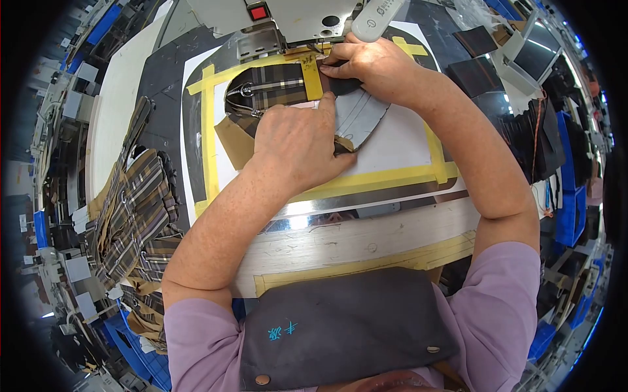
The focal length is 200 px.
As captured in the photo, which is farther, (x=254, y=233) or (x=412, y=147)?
(x=412, y=147)

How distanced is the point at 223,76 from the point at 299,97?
13.8 cm

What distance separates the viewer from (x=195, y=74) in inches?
10.09

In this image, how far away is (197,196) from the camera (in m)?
0.27

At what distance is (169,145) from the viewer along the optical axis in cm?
27.1

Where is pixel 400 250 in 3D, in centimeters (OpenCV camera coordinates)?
(13.4, 7.9, 28.3)

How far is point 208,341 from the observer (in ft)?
0.51

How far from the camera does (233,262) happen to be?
232 millimetres

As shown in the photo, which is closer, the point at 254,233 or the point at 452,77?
the point at 254,233

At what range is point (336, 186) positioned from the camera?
258mm

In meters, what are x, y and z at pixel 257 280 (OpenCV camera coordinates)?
(-0.089, 0.129, 0.292)

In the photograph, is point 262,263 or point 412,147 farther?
point 262,263

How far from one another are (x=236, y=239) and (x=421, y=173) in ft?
0.83

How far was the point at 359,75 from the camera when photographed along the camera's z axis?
0.638ft

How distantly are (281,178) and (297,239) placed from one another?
0.12m

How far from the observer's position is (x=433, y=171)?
0.25m

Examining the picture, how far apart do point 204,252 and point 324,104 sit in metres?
0.22

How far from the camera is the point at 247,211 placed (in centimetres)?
19.4

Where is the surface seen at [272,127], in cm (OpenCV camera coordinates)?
(-4.2, -7.3, 19.3)

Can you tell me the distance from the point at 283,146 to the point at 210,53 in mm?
268

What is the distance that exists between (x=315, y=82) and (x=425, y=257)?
31.6cm
